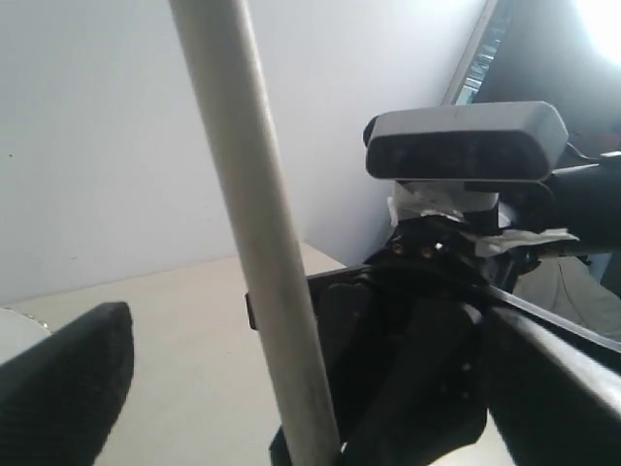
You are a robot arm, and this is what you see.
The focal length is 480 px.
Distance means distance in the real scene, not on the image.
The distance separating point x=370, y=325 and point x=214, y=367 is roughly 38.2 cm.
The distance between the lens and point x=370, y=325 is 19.3 cm.
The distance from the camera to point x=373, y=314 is 19.6 cm.
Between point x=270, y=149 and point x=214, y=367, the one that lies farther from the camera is point x=214, y=367.
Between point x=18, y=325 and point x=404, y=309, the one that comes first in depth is point x=404, y=309.
